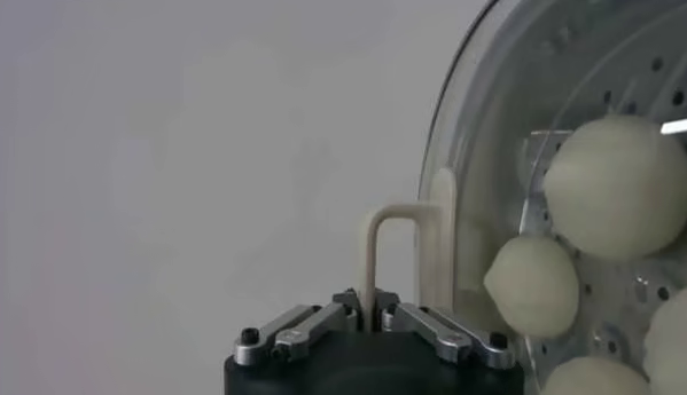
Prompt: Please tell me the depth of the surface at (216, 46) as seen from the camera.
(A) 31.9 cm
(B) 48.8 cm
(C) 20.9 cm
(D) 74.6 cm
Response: (B)

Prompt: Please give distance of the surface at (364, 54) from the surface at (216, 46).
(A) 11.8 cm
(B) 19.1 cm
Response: (B)

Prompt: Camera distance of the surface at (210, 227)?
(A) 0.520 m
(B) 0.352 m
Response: (A)

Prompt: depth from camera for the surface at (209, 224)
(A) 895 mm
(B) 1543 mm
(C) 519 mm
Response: (C)

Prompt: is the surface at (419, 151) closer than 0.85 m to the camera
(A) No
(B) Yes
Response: (B)

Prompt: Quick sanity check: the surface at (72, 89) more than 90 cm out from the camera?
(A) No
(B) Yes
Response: (A)

